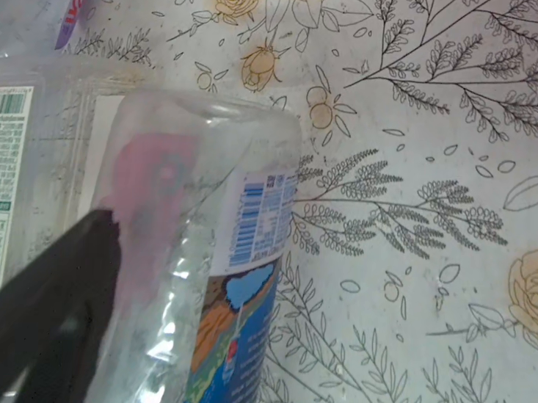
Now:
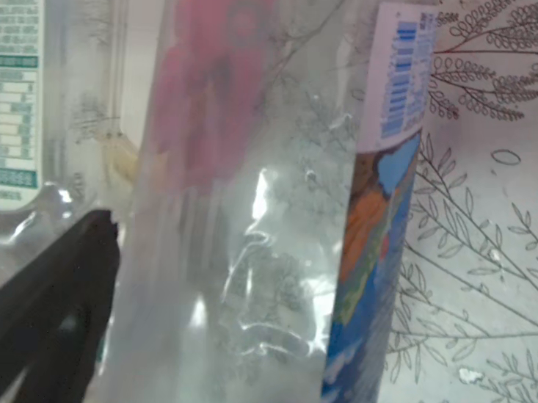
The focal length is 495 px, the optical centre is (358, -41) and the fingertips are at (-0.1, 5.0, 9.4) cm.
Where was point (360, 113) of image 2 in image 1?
[213, 248]
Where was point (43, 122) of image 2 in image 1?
[8, 252]
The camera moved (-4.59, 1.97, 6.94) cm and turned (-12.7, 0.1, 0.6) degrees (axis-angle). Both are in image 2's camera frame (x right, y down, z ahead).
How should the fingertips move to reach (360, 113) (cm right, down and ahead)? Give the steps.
In image 1: (213, 248)
Lens distortion: small
Without the rotation = (213, 248) rotated by (12.7, -0.1, -0.6) degrees = (228, 117)
Disparity in x = 228 − 360 = -132 px
Pixels from centre = 228 − 358 = -130 px
Depth = (focal length × move right − pixels from centre × move ahead) / disparity = (495 × (-4.59) − (-130) × 6.94) / (-132) = (-2272.05 − (-902.2)) / (-132) = -1369.85 / (-132) = 10.4 cm
Right of the camera ≈ 0.0 cm
Down from the camera ≈ 3.0 cm
Offset = (right, down, depth) − fingertips = (0.0, 3.0, 10.4) − (-0.1, 5.0, 9.4) = (0.1, -2.0, 1.0) cm
Is that point where the fingertips would close? no
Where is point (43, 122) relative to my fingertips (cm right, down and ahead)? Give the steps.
In image 1: (8, 252)
Lens distortion: small
Without the rotation = (8, 252) rotated by (12.7, -0.1, -0.6) degrees = (43, 122)
Disparity in x = 43 − 43 = 0 px, too small to triangulate
Depth ≈ 12.5 cm
Right of the camera ≈ -8.0 cm
Down from the camera ≈ 3.9 cm
Offset = (right, down, depth) − fingertips = (-8.0, 3.9, 12.5) − (-0.1, 5.0, 9.4) = (-7.9, -1.1, 3.1) cm
Is that point where the fingertips would close? no
